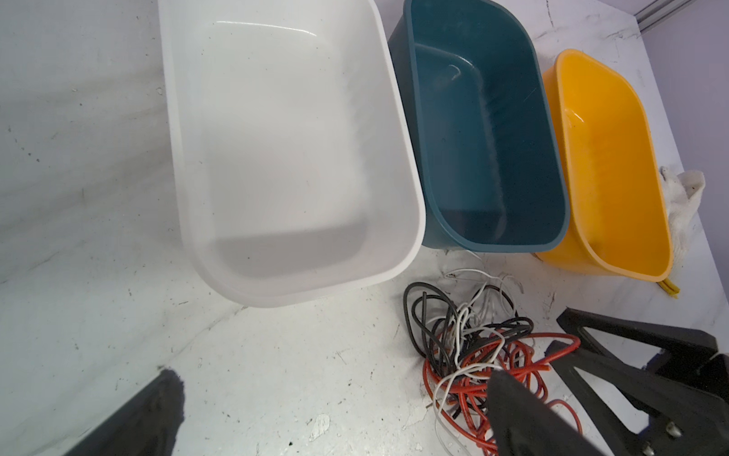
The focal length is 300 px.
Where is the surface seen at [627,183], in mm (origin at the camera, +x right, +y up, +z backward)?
(330, 53, -415)

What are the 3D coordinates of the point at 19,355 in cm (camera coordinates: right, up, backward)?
(-20.3, -7.0, -16.5)

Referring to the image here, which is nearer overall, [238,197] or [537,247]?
[238,197]

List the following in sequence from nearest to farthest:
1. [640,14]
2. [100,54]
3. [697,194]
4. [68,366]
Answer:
[68,366] < [100,54] < [697,194] < [640,14]

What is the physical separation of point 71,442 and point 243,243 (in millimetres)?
145

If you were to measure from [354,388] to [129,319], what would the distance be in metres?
0.170

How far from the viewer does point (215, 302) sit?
0.710 ft

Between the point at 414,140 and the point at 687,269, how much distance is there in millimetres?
537

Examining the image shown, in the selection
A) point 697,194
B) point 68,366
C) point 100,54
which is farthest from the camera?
point 697,194

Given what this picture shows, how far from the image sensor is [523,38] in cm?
33.7

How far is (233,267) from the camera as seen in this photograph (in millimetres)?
222

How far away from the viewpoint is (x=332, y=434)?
0.776ft

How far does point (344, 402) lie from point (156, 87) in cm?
27.5

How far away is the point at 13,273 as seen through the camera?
0.170 metres

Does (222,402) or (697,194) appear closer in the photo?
(222,402)

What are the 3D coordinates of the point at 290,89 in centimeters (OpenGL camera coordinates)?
(-6.9, 11.9, -27.1)

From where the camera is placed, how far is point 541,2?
49.8cm

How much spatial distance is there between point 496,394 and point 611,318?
206mm

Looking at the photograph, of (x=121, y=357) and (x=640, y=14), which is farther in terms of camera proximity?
(x=640, y=14)

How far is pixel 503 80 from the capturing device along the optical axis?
36.2 centimetres

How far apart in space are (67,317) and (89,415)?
0.057m

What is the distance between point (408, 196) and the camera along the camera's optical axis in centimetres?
23.8

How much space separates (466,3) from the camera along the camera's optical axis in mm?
317
